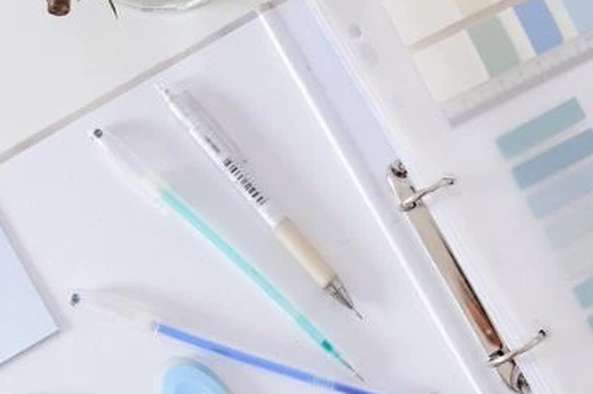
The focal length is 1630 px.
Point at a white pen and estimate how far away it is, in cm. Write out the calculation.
Position in the image: (252, 191)
Endpoints: (161, 85), (359, 316)
Span in the image = √((359 − 161)² + (316 − 85)²) = 304 px
Actual span ≈ 13.2 cm
Distance = focal length × actual span ÷ span in the image = 1630 × 13.2 ÷ 304 = 70.8 cm
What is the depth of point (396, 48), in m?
0.694
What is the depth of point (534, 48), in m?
0.696
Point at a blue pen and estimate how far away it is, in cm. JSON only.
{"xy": [223, 349], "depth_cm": 70.9}
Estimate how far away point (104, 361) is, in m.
0.711
